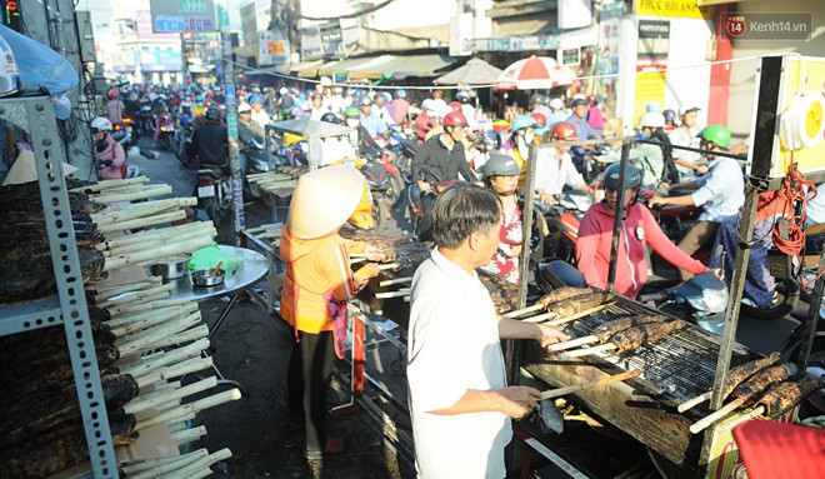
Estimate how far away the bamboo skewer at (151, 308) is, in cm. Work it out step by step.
Opposite edges: (109, 314), (189, 299)
True span ≈ 33.9 cm
Apparent span = sqrt((189 - 109)^2 + (314 - 299)^2) = 81 px
Focal length ≈ 630 px
Distance from the camera = focal length * true span / apparent span = 630 * 33.9 / 81 = 263.7 cm
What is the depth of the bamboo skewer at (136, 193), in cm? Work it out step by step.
Opposite edges: (92, 199), (172, 188)
True span ≈ 39.0 cm
Apparent span = sqrt((172 - 92)^2 + (199 - 188)^2) = 81 px
Distance from the camera = focal length * true span / apparent span = 630 * 39.0 / 81 = 303.3 cm
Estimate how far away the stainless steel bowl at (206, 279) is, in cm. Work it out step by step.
Opposite edges: (191, 276), (225, 276)
True span ≈ 26.4 cm
Apparent span = 225 - 191 = 34 px
Distance from the camera = focal length * true span / apparent span = 630 * 26.4 / 34 = 489.2 cm
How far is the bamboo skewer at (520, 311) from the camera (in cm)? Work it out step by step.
Opposite edges: (505, 316), (543, 305)
True span ≈ 21.4 cm
Apparent span = sqrt((543 - 505)^2 + (316 - 305)^2) = 40 px
Distance from the camera = focal length * true span / apparent span = 630 * 21.4 / 40 = 337.1 cm
